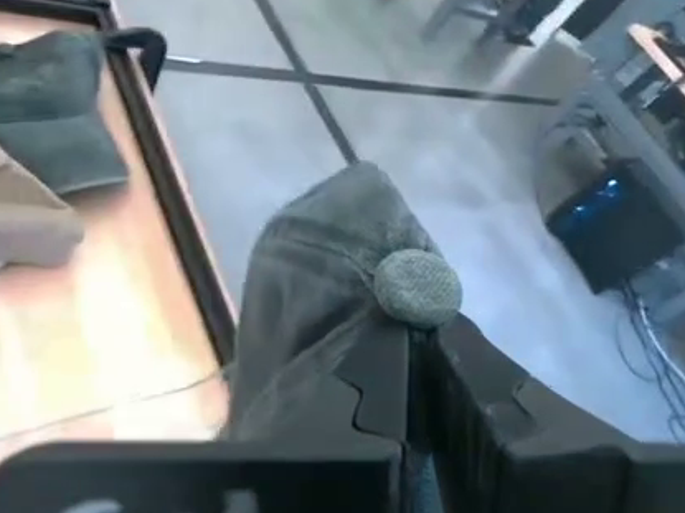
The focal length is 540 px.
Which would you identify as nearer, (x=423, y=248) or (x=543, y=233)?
(x=423, y=248)

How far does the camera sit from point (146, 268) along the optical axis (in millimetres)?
512

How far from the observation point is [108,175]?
19.92 inches

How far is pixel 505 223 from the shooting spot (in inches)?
101.24

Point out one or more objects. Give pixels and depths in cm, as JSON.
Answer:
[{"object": "top button", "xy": [415, 282], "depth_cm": 9.9}]

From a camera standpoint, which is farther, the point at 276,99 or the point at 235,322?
the point at 276,99

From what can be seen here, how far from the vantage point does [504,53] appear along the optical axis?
3.579 metres

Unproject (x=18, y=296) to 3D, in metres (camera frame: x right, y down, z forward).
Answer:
(-0.264, 0.032, 0.441)

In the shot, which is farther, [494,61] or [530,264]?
[494,61]

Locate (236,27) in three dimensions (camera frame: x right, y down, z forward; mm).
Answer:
(-440, -959, 2235)

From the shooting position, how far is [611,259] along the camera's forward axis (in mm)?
2596

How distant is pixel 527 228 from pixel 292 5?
5.141ft

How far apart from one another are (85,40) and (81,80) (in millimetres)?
58

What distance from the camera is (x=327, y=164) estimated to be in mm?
2088

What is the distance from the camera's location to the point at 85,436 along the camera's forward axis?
0.409m

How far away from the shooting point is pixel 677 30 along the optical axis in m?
2.540

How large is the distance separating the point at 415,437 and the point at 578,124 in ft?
11.140

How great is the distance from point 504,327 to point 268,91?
4.380 ft
